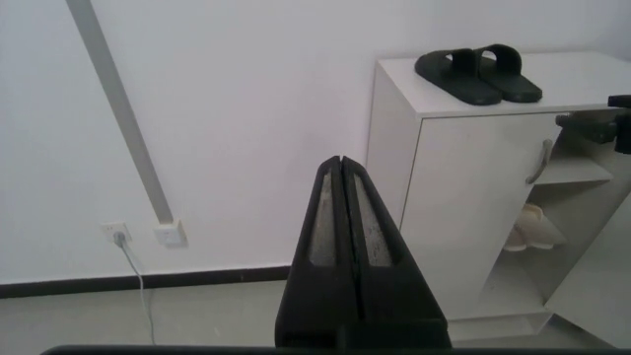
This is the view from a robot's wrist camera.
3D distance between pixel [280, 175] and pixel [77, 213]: 54.9 cm
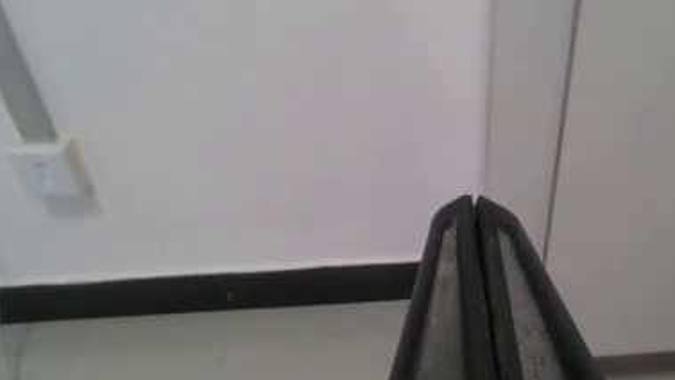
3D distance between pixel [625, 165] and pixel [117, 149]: 58.7 cm
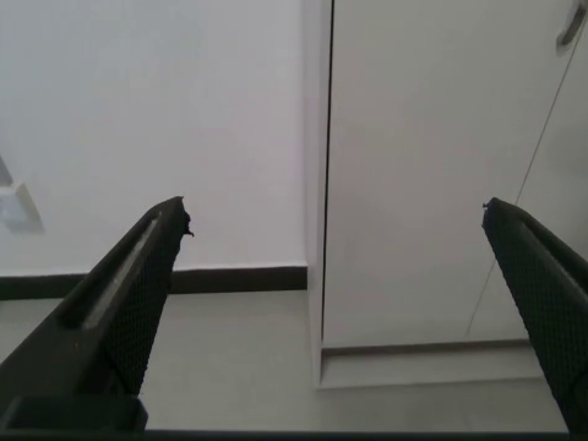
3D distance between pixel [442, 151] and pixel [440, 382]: 49.5 cm
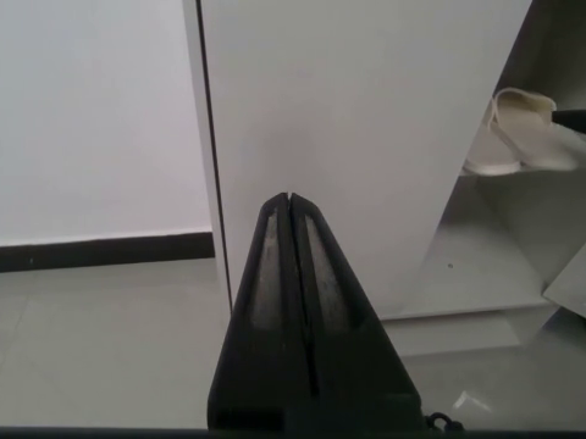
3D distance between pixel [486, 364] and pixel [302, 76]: 59.1 cm
